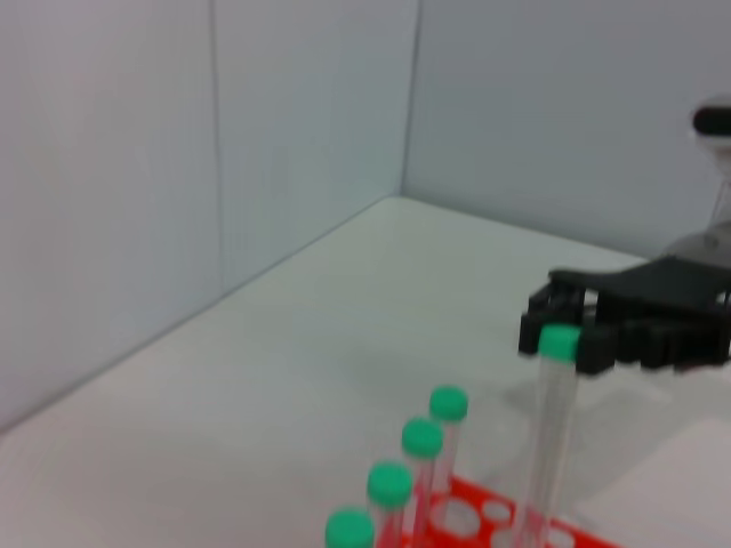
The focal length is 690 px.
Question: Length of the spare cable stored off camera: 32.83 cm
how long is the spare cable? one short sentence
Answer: The spare cable is 32.83 cm long.

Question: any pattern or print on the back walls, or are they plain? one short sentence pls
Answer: The walls are plain, with no print on them.

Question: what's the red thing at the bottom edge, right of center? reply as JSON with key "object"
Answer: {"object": "tube rack"}

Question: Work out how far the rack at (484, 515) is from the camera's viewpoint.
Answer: ~0.394m.

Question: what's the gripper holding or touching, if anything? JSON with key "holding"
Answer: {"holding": "clear tube with a green cap"}

